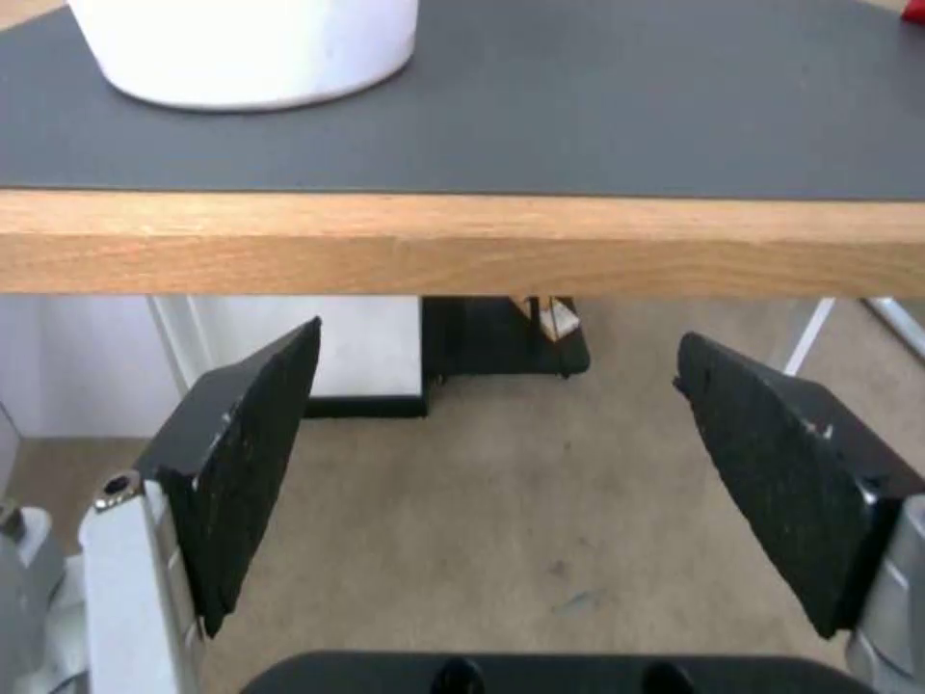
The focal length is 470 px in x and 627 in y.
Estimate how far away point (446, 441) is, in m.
1.142
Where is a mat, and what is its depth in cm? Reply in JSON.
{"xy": [539, 105], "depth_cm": 26.0}
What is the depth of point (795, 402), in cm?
8.9
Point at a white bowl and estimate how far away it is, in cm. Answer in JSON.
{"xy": [246, 47], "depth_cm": 21.7}
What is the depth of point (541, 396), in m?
1.236
